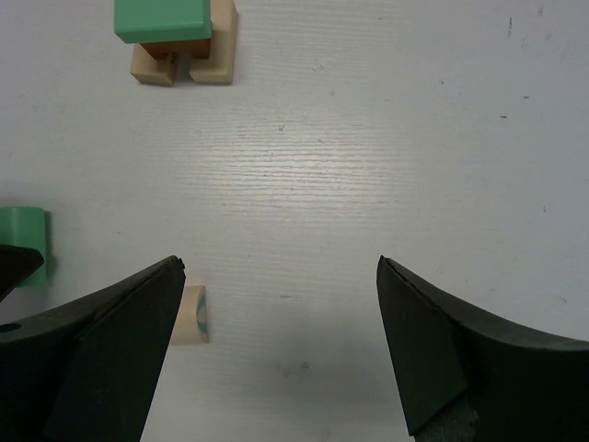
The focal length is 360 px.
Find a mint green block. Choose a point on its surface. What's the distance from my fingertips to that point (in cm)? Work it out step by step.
Where the fingertips would meet: at (279, 266), depth ≈ 14.9 cm
Mint green block: at (142, 20), depth ≈ 22.6 cm
Forward = object depth - fingertip depth = 22.6 - 14.9 = 7.7 cm
Right of the fingertips ≈ -9.1 cm
Down from the fingertips ≈ -14.7 cm
Total distance = √(forward² + right² + down²) = √(7.7² + (-9.1)² + (-14.7)²) = 18.9 cm
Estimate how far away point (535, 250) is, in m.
0.257
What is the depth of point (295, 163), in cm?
27.4
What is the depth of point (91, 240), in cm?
28.4
